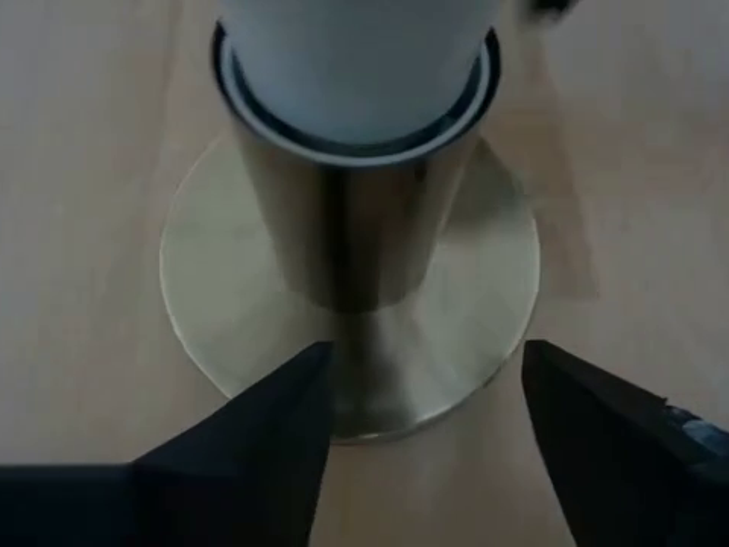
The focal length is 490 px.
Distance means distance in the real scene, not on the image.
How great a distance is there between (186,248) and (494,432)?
0.301 feet

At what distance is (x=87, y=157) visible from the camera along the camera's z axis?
0.460ft

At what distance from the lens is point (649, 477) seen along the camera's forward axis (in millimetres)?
62

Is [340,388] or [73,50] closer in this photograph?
[340,388]

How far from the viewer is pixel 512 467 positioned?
0.12 metres

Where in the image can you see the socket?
(350, 259)

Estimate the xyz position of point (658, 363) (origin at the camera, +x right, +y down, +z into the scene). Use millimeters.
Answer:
(77, 24, 125)

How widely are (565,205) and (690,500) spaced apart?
0.10 metres

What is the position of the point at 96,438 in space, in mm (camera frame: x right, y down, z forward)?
(-62, 38, 114)

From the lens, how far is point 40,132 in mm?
143

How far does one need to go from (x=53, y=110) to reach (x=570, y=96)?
0.16 metres

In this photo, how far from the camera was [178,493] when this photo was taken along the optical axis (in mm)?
44

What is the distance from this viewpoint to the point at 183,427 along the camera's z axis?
0.12 meters

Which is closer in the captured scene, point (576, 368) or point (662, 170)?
point (576, 368)

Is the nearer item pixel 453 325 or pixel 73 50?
pixel 453 325

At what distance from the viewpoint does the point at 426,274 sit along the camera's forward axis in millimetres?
130

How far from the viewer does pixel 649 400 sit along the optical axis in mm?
75

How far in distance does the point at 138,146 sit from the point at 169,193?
1.8 centimetres
